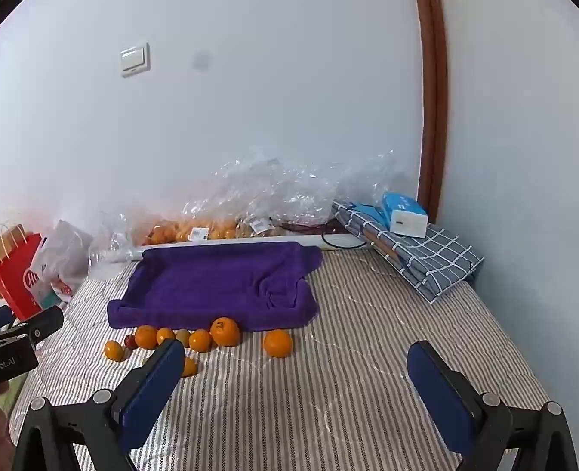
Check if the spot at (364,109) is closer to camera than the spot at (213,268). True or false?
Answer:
False
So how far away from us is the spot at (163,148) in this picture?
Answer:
About 62.9 cm
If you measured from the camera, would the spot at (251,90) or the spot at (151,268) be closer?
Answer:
The spot at (151,268)
